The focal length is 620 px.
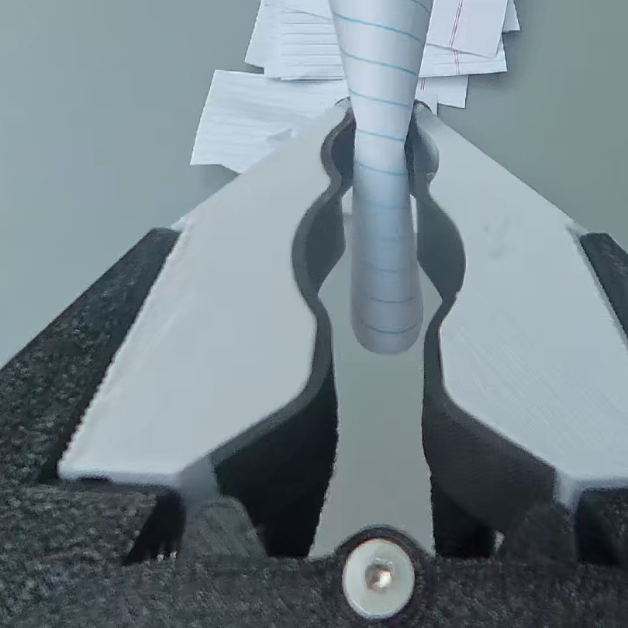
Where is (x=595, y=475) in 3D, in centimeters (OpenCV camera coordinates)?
(3.0, 1.6, 6.5)

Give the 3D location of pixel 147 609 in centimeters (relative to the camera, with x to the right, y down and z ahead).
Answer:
(-1.2, 2.2, 5.8)

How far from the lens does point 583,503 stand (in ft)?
0.21

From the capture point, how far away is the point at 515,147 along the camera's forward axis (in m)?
0.33

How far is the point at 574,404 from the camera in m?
0.07

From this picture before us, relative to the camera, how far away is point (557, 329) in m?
0.08

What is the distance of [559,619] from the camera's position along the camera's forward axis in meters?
0.05

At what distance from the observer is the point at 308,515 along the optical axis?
0.31m

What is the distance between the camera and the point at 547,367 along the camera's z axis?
75 mm

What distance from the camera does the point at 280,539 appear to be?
12.30 inches

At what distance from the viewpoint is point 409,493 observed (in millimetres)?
315
